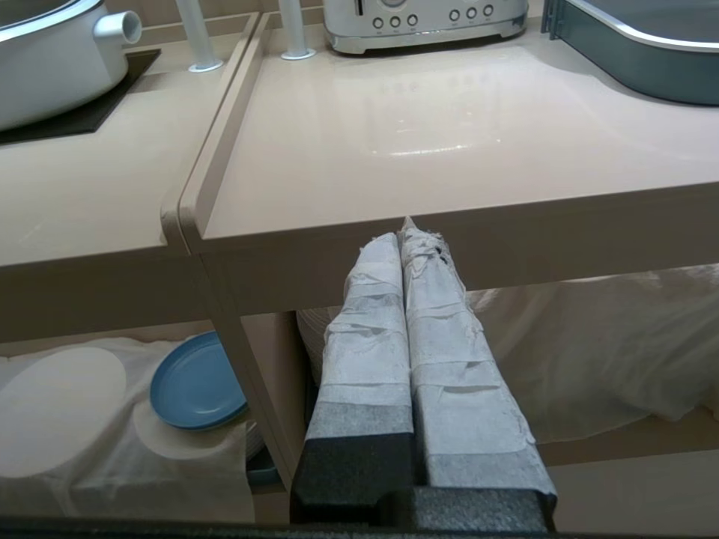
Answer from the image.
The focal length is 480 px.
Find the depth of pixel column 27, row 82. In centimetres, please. 61.4
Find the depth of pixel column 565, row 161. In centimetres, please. 43.2
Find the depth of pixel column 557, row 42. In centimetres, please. 68.2
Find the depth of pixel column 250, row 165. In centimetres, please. 49.6
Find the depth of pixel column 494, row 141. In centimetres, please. 47.8
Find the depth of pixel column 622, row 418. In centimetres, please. 73.7
